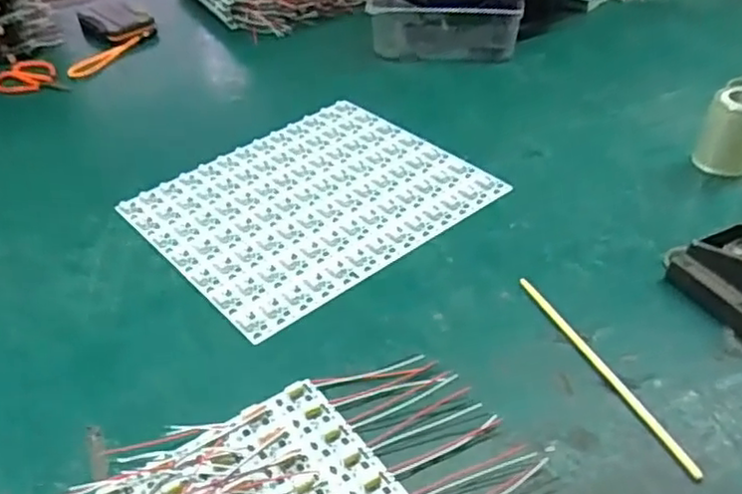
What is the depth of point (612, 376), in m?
0.456
